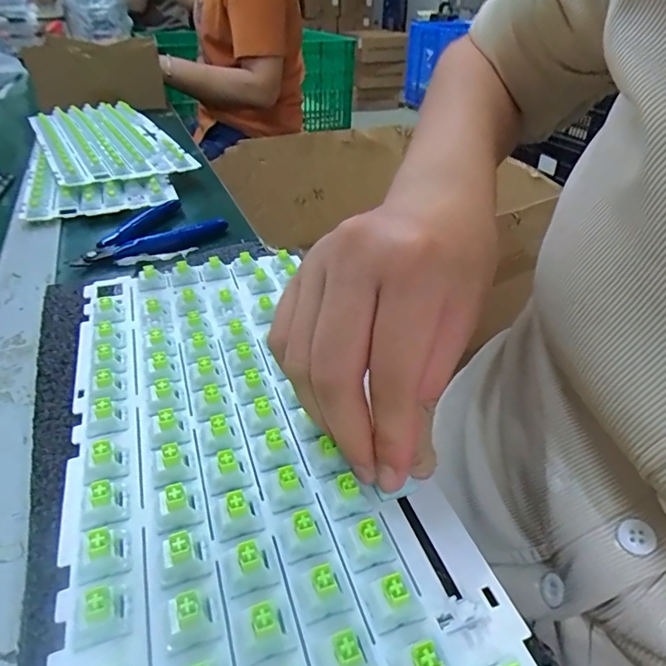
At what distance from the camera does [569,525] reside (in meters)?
0.196

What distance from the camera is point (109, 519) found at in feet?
0.529

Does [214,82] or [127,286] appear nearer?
[127,286]

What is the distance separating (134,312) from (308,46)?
5.666 ft

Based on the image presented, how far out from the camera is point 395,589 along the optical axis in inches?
5.42

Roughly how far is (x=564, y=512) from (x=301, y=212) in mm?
1088

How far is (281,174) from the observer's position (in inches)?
44.95

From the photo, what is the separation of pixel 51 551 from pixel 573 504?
197mm

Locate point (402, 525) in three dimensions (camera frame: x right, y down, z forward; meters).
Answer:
(0.024, 0.066, 0.165)

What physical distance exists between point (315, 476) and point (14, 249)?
0.323m

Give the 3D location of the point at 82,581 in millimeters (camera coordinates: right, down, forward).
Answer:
(-76, 75, 145)

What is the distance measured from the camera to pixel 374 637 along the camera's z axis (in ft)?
0.446

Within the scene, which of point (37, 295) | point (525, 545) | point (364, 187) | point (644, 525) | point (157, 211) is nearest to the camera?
point (644, 525)

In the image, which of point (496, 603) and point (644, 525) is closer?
point (496, 603)

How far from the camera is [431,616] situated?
0.142 metres

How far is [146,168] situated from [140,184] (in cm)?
2.5

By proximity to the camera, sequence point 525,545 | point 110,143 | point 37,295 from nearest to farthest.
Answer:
1. point 525,545
2. point 37,295
3. point 110,143

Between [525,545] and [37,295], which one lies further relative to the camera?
[37,295]

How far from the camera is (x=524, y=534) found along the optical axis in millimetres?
226

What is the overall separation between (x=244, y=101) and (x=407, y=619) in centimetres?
113.5

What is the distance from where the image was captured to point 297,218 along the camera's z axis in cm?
120.0

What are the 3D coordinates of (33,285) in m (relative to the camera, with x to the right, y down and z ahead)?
(-0.203, -0.033, 0.325)

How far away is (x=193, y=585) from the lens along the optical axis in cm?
14.6
